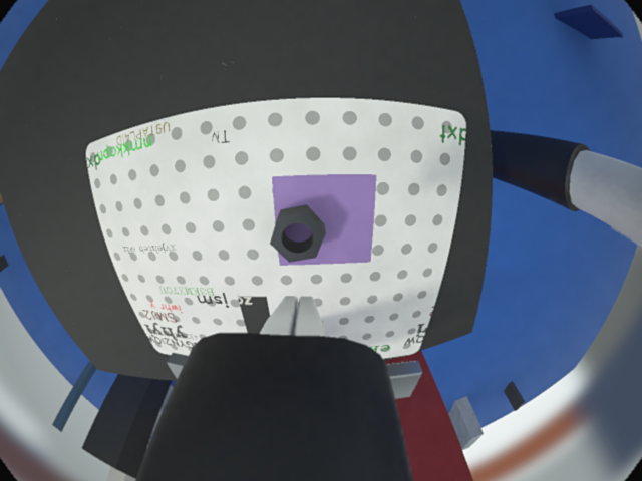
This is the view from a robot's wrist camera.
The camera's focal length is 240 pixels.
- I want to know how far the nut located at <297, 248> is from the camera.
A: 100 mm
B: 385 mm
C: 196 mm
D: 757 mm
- C: 196 mm
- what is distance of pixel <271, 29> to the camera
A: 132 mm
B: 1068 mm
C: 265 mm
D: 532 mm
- A: 132 mm
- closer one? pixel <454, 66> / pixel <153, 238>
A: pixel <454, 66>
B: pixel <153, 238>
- A: pixel <454, 66>
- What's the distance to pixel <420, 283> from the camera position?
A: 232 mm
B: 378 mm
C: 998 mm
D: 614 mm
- A: 232 mm
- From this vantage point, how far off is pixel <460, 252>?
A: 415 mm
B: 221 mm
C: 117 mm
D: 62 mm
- B: 221 mm
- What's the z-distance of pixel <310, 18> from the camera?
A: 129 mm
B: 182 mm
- A: 129 mm
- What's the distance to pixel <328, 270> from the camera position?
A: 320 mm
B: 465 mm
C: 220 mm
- C: 220 mm
